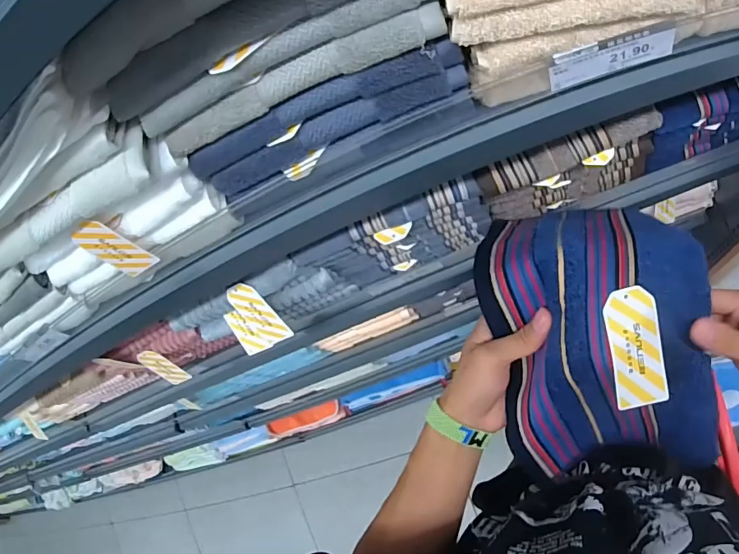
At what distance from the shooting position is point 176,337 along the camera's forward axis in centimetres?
59.9

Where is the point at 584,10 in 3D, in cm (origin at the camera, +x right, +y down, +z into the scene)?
(12.1, -16.6, 25.9)

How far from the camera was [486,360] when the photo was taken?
15.18 inches

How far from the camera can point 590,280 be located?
0.343 meters

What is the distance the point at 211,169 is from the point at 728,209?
78.3cm

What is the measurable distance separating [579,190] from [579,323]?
237mm

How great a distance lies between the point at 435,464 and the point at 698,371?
0.755 ft

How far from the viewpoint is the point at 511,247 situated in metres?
0.404

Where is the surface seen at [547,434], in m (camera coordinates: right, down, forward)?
(0.141, 0.131, 0.383)

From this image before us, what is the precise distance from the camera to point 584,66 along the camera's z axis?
0.308 m

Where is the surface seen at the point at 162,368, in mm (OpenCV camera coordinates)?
(-289, 119, 639)

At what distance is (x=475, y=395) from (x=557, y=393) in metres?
0.069

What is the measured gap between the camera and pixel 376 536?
40.3 centimetres

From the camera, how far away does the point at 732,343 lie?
278 mm

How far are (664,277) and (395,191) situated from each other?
0.754ft

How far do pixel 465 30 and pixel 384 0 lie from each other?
2.09 inches

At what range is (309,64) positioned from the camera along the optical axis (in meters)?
0.292

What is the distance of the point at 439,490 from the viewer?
0.405 metres
